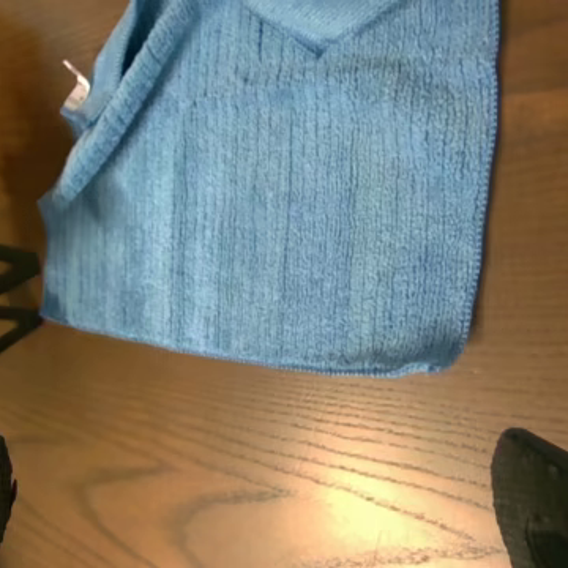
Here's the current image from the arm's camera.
How much lateral travel brings the tool tip in line with the cloth @ (265,202)? Roughly is fine.
right by 0.01 metres
how far forward along the approach axis is the cloth @ (265,202) relative to the finger tips
A. 0.10 metres
B. 0.21 metres
C. 0.02 metres
D. 0.05 metres
B.
